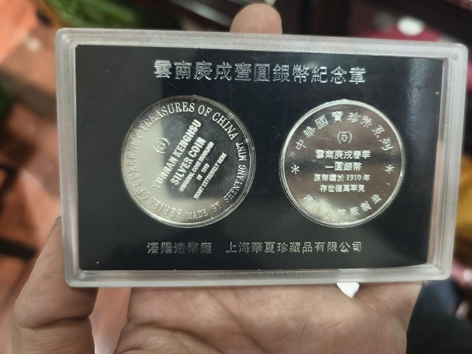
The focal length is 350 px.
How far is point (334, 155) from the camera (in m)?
0.106
